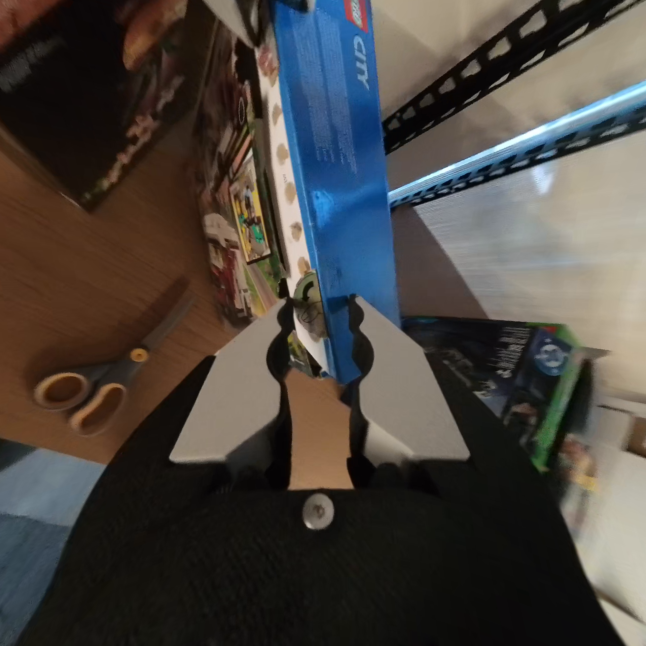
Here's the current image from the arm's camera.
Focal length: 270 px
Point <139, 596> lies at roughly 4.1 cm from the camera.
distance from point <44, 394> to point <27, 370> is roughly 3.1 cm
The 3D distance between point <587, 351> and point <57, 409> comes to 72.7 cm.
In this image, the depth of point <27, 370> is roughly 28.9 cm.
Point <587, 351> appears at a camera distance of 43.1 cm.
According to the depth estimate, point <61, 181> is 21.3 cm from the camera.
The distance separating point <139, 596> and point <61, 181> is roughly 29.0 cm.
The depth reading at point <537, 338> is 30.0 cm.
